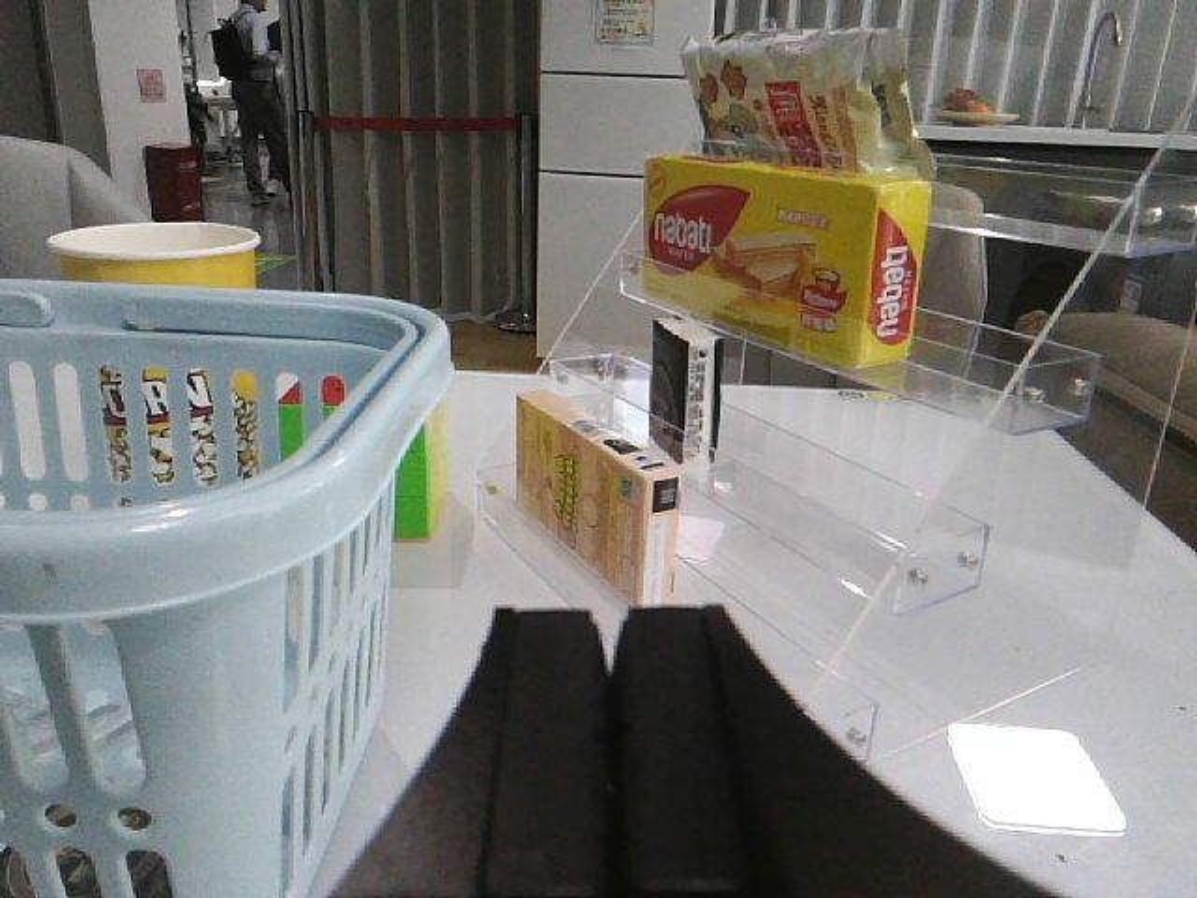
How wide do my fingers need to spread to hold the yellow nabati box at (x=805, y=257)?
93 mm.
